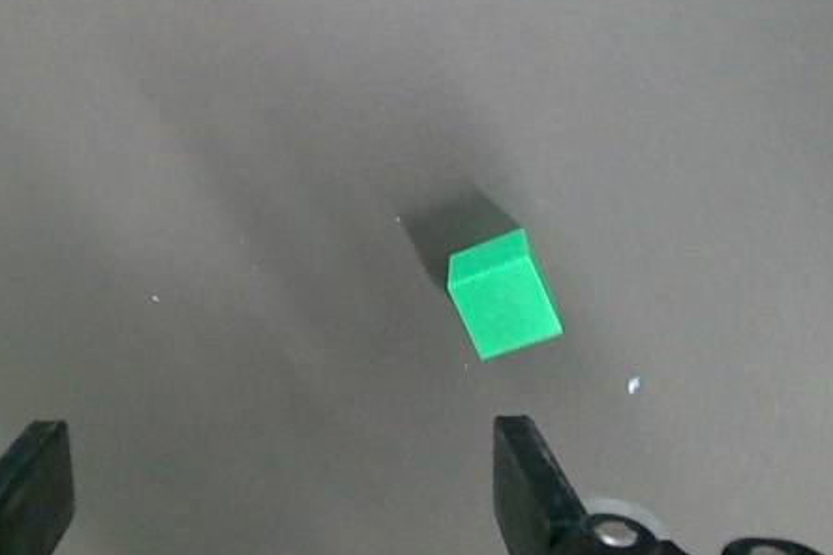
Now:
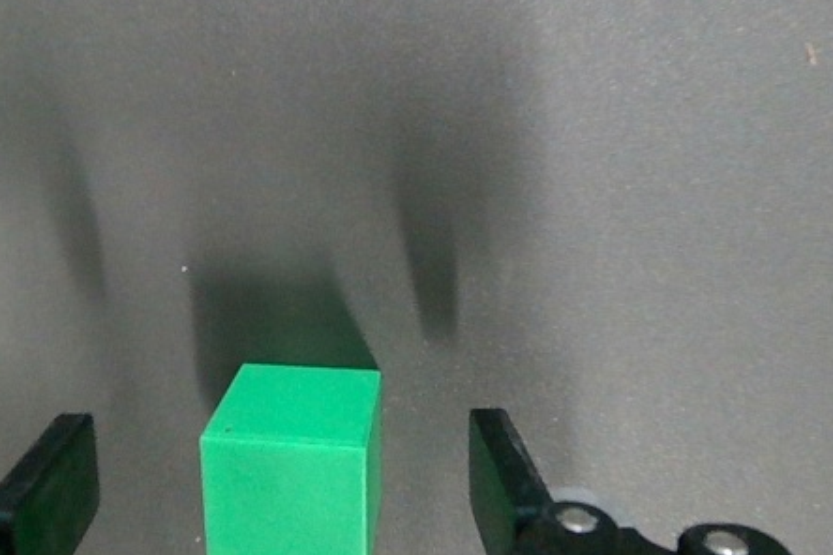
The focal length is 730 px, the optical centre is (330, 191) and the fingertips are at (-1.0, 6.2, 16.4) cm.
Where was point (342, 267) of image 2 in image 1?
[477, 181]
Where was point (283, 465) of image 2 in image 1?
[493, 282]
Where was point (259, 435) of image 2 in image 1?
[474, 271]
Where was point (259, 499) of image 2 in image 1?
[487, 301]
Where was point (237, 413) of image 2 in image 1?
[458, 269]
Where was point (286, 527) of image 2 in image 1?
[509, 313]
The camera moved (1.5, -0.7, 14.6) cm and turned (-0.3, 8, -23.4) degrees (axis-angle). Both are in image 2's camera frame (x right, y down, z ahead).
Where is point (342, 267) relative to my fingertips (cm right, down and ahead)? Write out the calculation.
Same point in image 1: (477, 181)
Lens distortion: small
Without the rotation = (477, 181) rotated by (0.3, -8, 23.4) degrees = (369, 215)
Parallax in y = 215 - 267 = -52 px
Pixels from centre = 215 - 191 = 24 px
Depth = (focal length * move down - pixels from centre * move ahead) / parallax = (730 * (-0.7) - 24 * 14.6) / (-52) = (-511 - 350.4) / (-52) = -861.4 / (-52) = 16.6 cm
Right of the camera = (x - centre x) * depth / focal length = (342 - 330) * 16.6 / 730 = 0.3 cm
Down from the camera = (y - centre y) * depth / focal length = (267 - 191) * 16.6 / 730 = 1.7 cm
From the fingertips = (right, down, depth) - fingertips = (0.3, 1.7, 16.6) - (-1.0, 6.2, 16.4) = (1.3, -4.5, 0.2) cm
Between the fingers? no
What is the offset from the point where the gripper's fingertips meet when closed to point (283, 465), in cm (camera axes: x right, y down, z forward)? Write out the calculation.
Same point in image 1: (493, 282)
Lens distortion: small
Without the rotation = (493, 282) rotated by (0.3, -8, 23.4) degrees = (344, 313)
Parallax in y = 313 - 465 = -152 px
Pixels from centre = 313 - 191 = 122 px
Depth = (focal length * move down - pixels from centre * move ahead) / parallax = (730 * (-0.7) - 122 * 14.6) / (-152) = (-511 - 1781.2) / (-152) = -2292.2 / (-152) = 15.1 cm
Right of the camera = (x - centre x) * depth / focal length = (283 - 330) * 15.1 / 730 = -1.0 cm
Down from the camera = (y - centre y) * depth / focal length = (465 - 191) * 15.1 / 730 = 5.7 cm
From the fingertips = (right, down, depth) - fingertips = (-1.0, 5.7, 15.1) - (-1.0, 6.2, 16.4) = (0.0, -0.5, -1.3) cm
Between the fingers? yes
